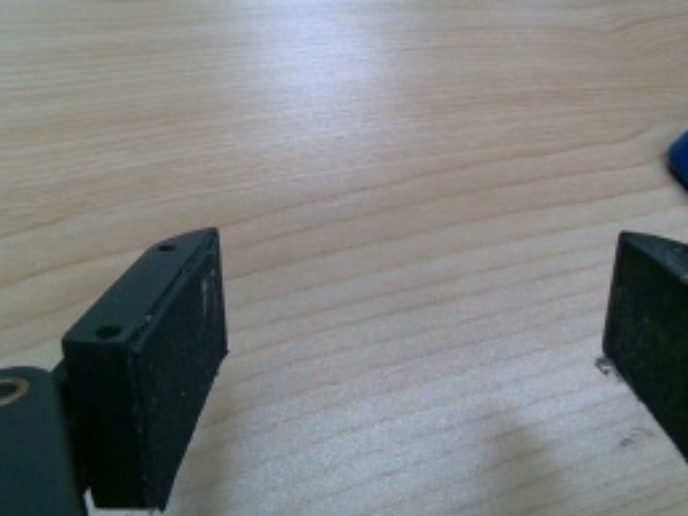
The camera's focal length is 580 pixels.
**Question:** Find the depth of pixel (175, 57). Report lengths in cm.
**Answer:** 17.3 cm

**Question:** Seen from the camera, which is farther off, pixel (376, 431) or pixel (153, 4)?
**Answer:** pixel (153, 4)

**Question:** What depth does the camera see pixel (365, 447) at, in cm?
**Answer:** 11.1 cm

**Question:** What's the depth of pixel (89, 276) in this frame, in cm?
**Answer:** 12.8 cm

